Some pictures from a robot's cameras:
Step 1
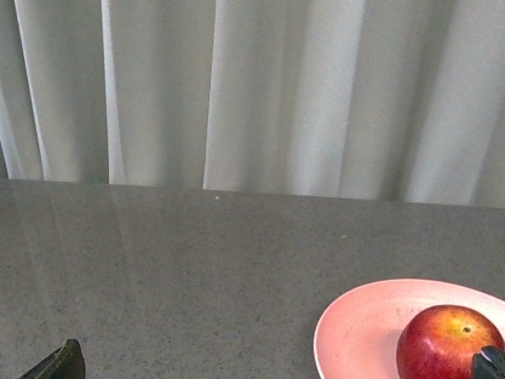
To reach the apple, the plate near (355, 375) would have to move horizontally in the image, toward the right.
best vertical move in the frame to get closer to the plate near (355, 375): down
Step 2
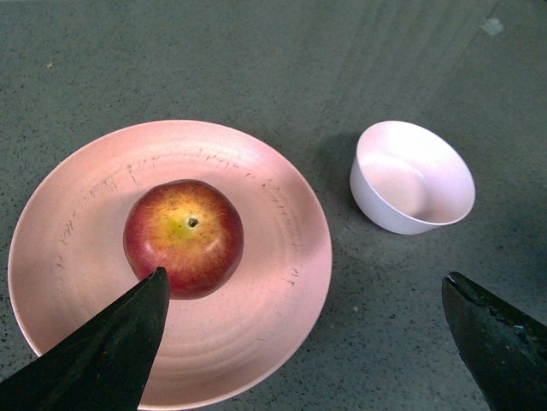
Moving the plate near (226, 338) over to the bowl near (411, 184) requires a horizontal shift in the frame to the right.
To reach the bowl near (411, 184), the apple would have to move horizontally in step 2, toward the right.
